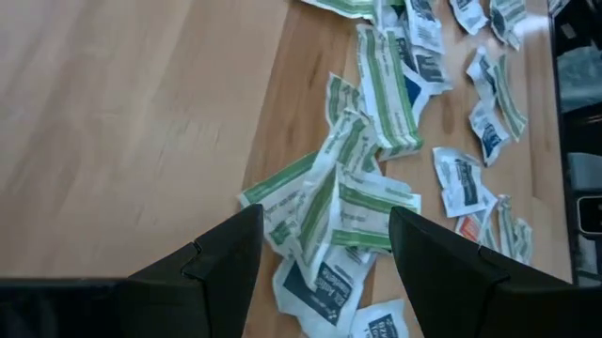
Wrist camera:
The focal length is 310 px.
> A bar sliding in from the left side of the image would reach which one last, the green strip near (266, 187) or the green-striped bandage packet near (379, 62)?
the green-striped bandage packet
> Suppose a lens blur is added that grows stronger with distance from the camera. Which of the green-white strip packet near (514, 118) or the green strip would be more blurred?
the green-white strip packet
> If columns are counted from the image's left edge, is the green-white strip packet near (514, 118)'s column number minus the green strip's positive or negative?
positive
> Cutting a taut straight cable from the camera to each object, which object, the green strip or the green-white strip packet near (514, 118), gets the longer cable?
the green-white strip packet
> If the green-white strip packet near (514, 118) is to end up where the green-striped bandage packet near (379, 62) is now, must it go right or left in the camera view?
left
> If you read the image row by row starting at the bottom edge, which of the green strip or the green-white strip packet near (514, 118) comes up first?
the green strip
